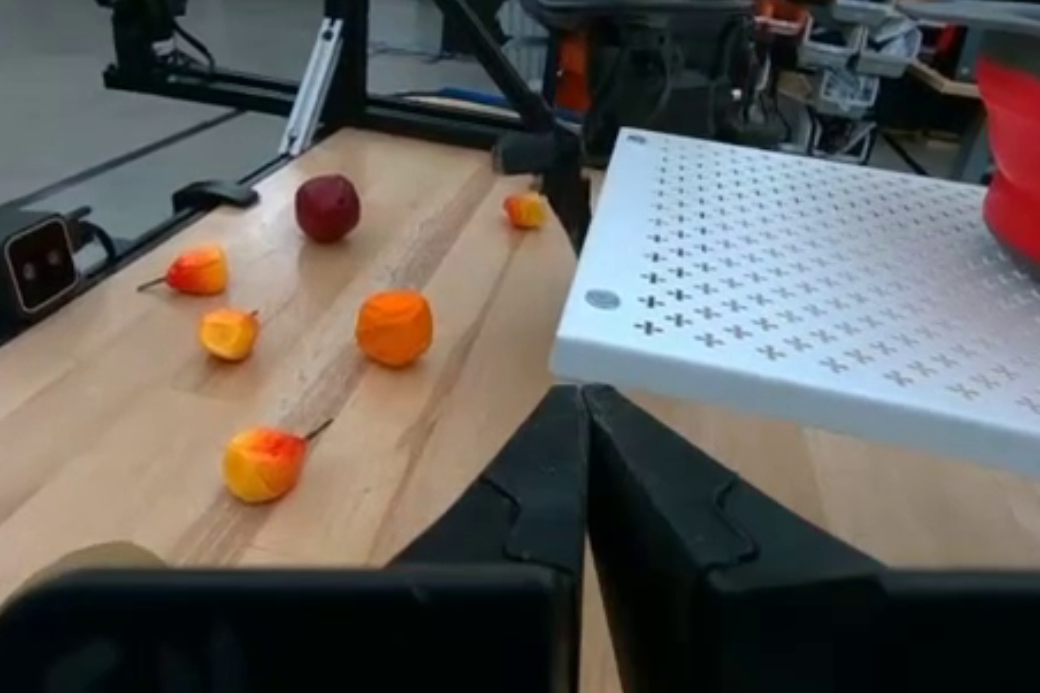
Which image direction, left or right, takes a centred tool away from the dark-red ball? right
Turn this picture through a half turn: is the dark-red ball then on the right or left of it? right
